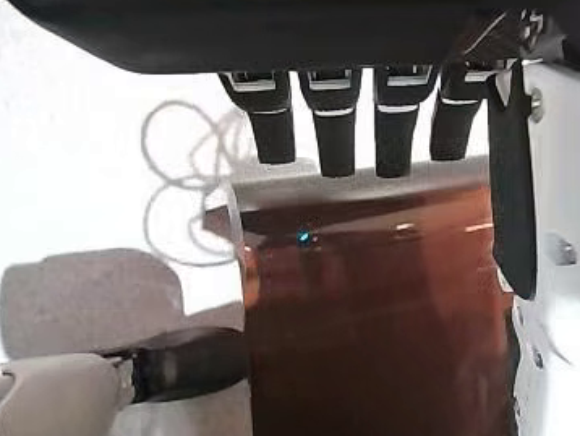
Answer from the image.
Operator: How far does the camera sit from the point at x=146, y=427?
[a] 1.107 m [b] 0.114 m [c] 0.520 m [d] 0.244 m
Robot: c
Operator: Guess how far the point at x=52, y=316 is from the lens.
[a] 0.250 m [b] 0.520 m
Robot: b
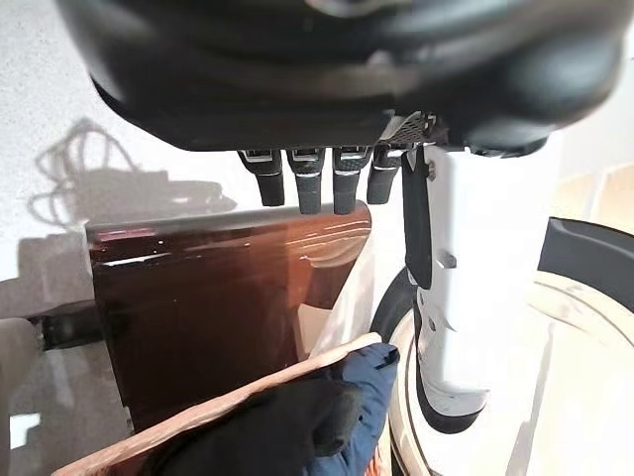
Operator: How far does the camera sit from the point at x=231, y=408?
[a] 0.204 m [b] 0.131 m
Robot: a
Operator: Guess how far the point at x=186, y=423 is from the lens.
[a] 0.191 m [b] 0.104 m
Robot: a
